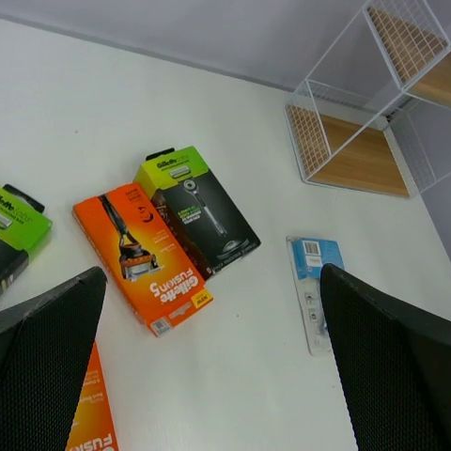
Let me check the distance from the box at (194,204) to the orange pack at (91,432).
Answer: about 29.4 cm
